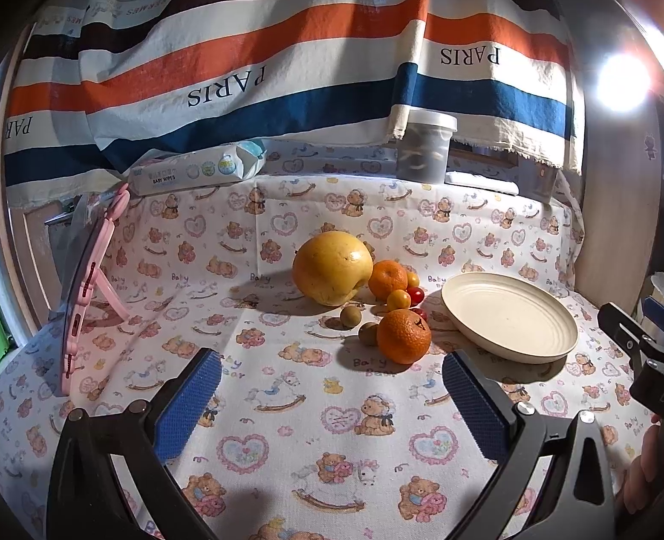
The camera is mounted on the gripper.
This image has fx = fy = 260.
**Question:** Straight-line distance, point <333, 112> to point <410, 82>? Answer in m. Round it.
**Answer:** 0.12

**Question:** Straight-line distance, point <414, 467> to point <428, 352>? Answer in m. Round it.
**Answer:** 0.12

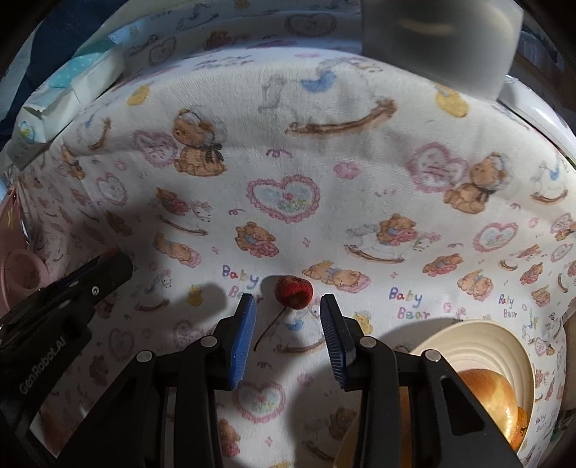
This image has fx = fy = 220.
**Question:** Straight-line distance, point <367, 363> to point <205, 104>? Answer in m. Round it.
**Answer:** 0.11

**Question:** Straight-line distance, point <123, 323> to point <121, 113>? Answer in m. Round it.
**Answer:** 0.17

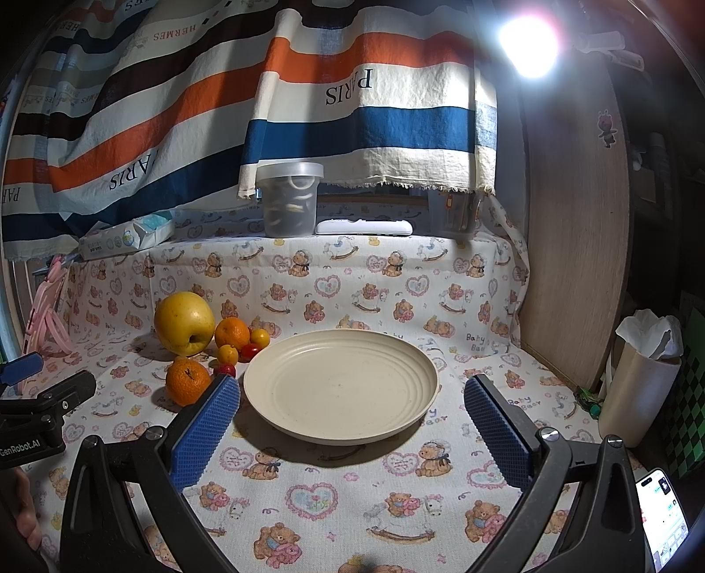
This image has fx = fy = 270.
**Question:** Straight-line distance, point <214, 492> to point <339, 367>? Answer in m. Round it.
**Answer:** 0.19

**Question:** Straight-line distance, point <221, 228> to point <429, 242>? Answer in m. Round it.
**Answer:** 0.36

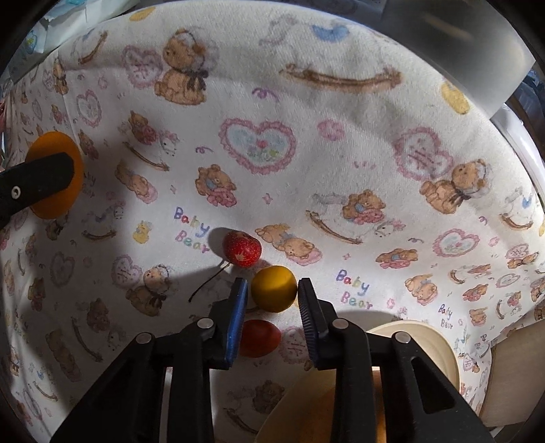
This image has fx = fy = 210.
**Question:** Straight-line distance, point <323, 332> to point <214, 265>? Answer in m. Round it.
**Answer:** 0.09

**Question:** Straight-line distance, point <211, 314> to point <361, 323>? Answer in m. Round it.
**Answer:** 0.11

